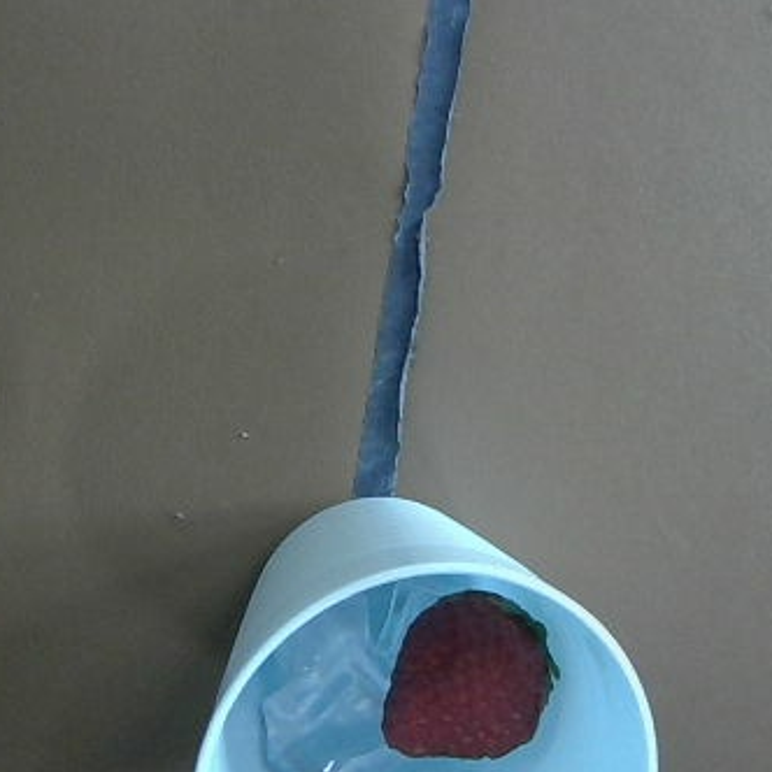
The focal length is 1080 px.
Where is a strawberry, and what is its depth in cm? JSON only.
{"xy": [477, 670], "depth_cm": 22.0}
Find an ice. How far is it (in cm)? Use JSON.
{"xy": [326, 677], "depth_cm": 24.3}
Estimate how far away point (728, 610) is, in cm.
27.6
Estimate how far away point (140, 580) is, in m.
0.25
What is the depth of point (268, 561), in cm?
24.8
